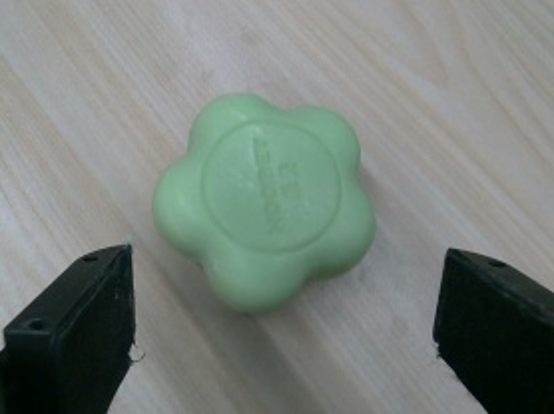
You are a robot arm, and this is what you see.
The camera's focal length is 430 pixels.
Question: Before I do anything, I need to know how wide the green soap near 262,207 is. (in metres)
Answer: 0.061 m

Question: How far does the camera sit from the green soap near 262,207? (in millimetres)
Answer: It's roughly 119 mm from the lens.

